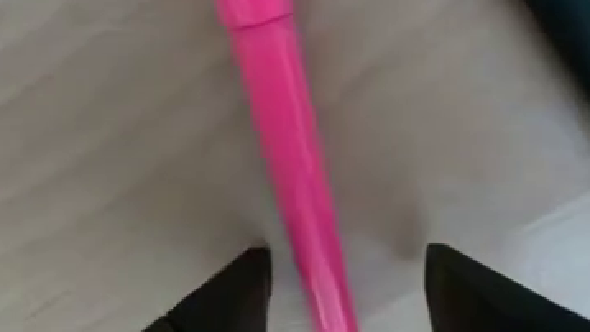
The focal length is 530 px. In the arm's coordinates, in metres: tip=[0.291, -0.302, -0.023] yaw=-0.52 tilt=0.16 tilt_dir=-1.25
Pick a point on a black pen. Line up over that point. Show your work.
Black pen: at (574, 25)
Going straight down, the gripper lands at: (339, 264)
Gap right in the image: about 0.041 m
Gap up in the image: about 0.047 m
Image right, in the arm's axes = (cos(yaw), sin(yaw)) = (cos(-0.52), sin(-0.52)) = (0.868, -0.497)
Image up, in the arm's axes = (-sin(yaw), cos(yaw)) = (0.497, 0.868)
Move = gap right * image right + gap up * image up = 0.041 * (0.868, -0.497) + 0.047 * (0.497, 0.868) = (0.059, 0.020) m
New position = tip + move = (0.291, -0.302) + (0.059, 0.020) = (0.350, -0.282) m
Length of the move = sqrt(0.059^2 + 0.020^2) = 0.062 m
Lined up before the move (within 0.02 m)? 0.062 >= 0.02, so no
